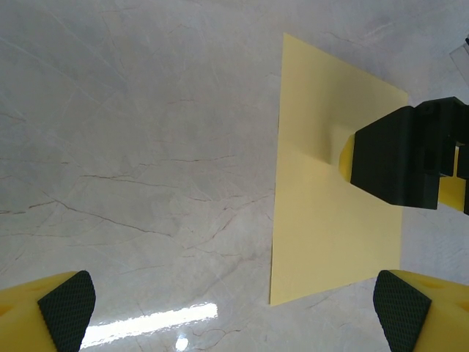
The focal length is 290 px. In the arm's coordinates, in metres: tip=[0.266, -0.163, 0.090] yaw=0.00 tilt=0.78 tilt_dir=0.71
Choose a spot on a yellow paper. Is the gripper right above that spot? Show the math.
Yellow paper: at (338, 234)
Spot straight below the gripper: (147, 246)
Error right in the picture ≈ 0.169 m
Error up in the picture ≈ -0.012 m, after correcting for the viewing angle (in raw pixels, the point is above the landing spot)
Picture right, in the arm's axes = (cos(yaw), sin(yaw)) = (cos(0.00), sin(0.00)) = (1.000, 0.000)
Picture up, in the arm's axes = (-sin(yaw), cos(yaw)) = (0.000, 1.000)
Move = error right · picture right + error up · picture up = 0.169 · (1.000, 0.000) + (-0.012) · (0.000, 1.000) = (0.169, -0.012) m
New position = tip + move = (0.266, -0.163) + (0.169, -0.012) = (0.435, -0.175) m
Length of the move = √(0.169² + (-0.012)²) = 0.169 m
Lined up (within 0.02 m)? 0.169 ≥ 0.02, so no
